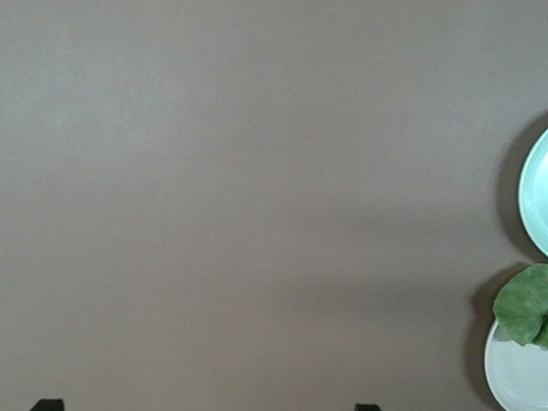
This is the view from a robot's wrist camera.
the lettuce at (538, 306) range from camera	574 millimeters
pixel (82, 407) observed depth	600 millimeters
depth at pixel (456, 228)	602 millimeters
